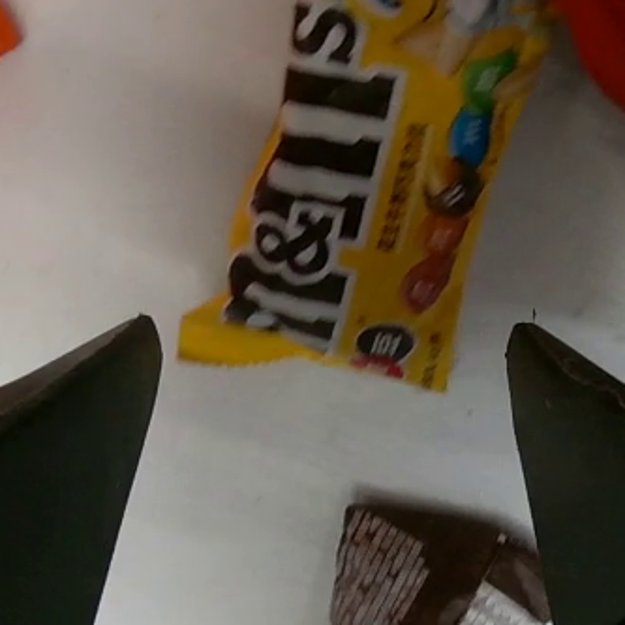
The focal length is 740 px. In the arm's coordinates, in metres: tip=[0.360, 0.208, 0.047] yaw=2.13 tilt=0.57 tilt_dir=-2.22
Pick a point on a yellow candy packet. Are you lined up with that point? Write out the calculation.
Yellow candy packet: pixel (419, 30)
Where the gripper would land: (338, 329)
Error right in the picture ≈ 0.016 m
Error up in the picture ≈ 0.061 m
Picture right, in the arm's axes = (cos(yaw), sin(yaw)) = (cos(2.13), sin(2.13)) = (-0.531, 0.848)
Picture up, in the arm's axes = (-sin(yaw), cos(yaw)) = (-0.848, -0.531)
Move = error right × picture right + error up × picture up = 0.016 × (-0.531, 0.848) + 0.061 × (-0.848, -0.531) = (-0.060, -0.019) m
New position = tip + move = (0.360, 0.208) + (-0.060, -0.019) = (0.300, 0.189) m
Distance to move = √((-0.060)² + (-0.019)²) = 0.063 m
Lined up (within 0.02 m)? 0.063 ≥ 0.02, so no
